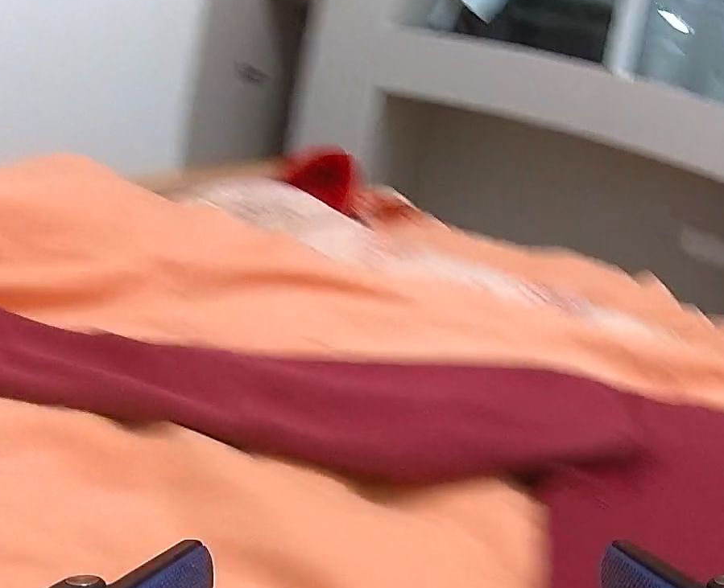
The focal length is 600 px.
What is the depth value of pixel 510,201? 227.3 cm
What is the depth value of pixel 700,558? 26.9 cm
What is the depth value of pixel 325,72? 191.6 cm
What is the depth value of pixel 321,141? 197.2 cm
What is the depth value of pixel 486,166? 228.1 cm
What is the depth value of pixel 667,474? 34.6 cm
